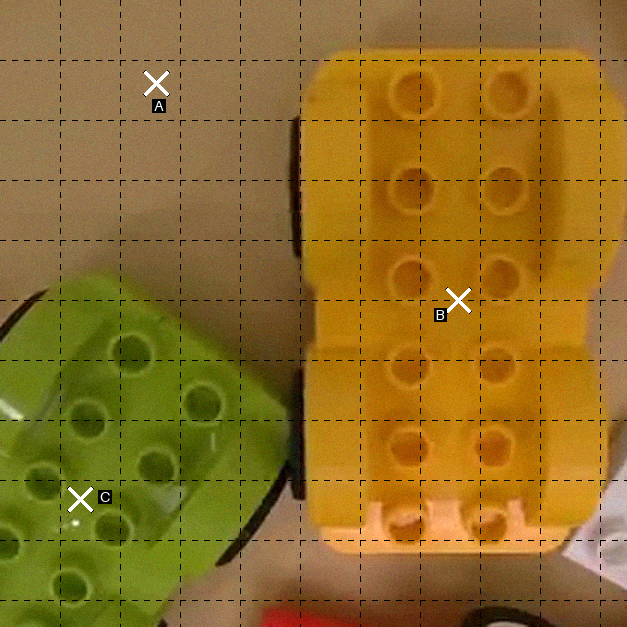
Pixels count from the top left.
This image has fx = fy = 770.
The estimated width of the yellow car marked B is 51 mm.
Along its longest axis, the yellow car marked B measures 94 mm.
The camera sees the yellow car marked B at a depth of 142 mm.
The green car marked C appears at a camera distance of 153 mm.
